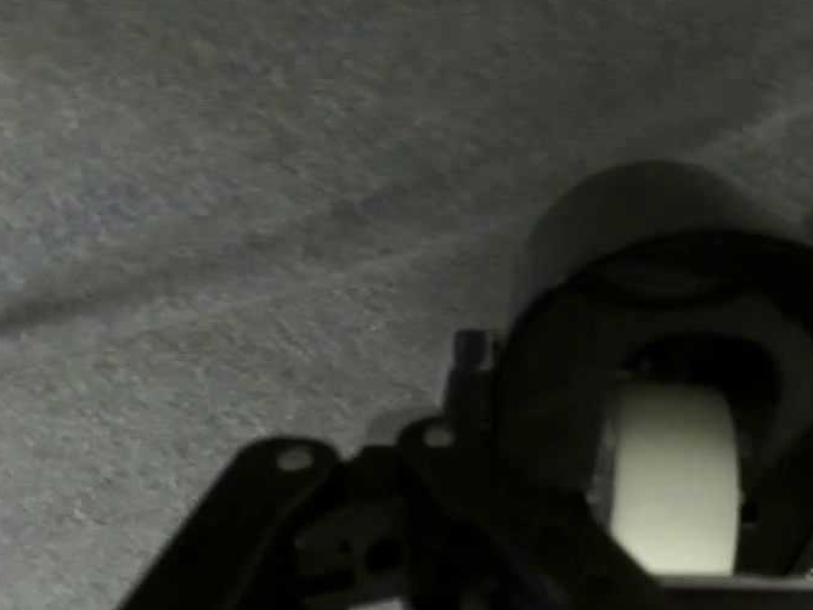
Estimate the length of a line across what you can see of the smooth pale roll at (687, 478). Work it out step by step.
Physical size ≈ 2.1 cm
Endpoints: (611, 478), (739, 478)
Apparent size = 739 - 611 = 128 px
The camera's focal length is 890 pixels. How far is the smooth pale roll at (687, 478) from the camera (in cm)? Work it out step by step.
Depth = focal length × physical size / apparent size = 890 × 2.1 / 128 = 14.6 cm
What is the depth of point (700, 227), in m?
0.14
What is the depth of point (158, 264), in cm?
28.8
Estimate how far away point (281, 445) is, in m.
0.12
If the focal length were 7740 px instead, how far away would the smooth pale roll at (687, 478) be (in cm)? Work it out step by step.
Depth = focal length × physical size / apparent size = 7740 × 2.1 / 128 = 127.0 cm
